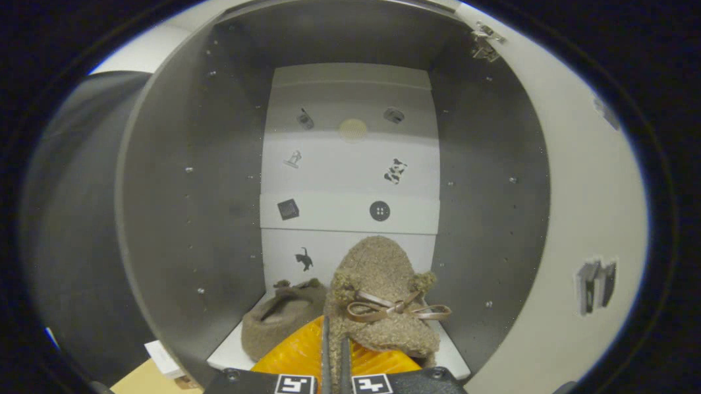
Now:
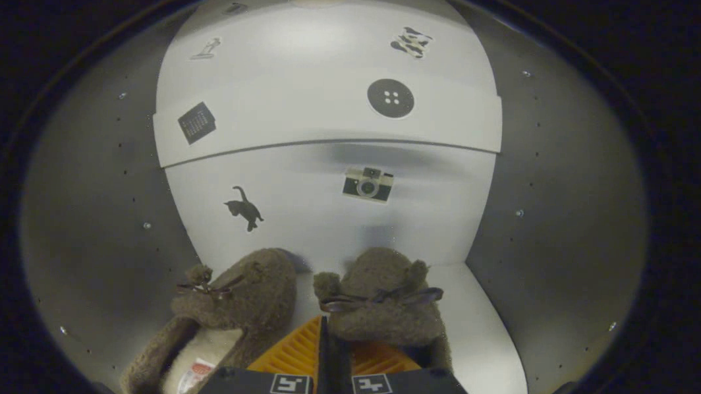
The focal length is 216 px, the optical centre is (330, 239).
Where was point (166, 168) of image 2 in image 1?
[263, 228]
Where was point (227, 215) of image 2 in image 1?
[294, 260]
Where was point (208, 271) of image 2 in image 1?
[288, 282]
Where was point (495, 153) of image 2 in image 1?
[435, 235]
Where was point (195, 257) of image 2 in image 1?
[265, 282]
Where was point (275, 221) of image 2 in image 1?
[319, 267]
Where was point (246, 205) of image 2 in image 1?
[305, 257]
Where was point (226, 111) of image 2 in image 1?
[305, 209]
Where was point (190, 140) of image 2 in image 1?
[283, 218]
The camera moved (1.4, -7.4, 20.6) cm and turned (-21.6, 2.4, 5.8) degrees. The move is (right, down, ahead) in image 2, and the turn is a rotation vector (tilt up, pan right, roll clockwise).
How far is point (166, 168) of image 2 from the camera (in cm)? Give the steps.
Match in image 1: (263, 228)
Lens distortion: too large to triangulate
Depth by eye ≈ 16.7 cm
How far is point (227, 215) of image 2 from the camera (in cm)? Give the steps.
Match in image 1: (294, 260)
Lens distortion: too large to triangulate
Depth by eye ≈ 20.5 cm
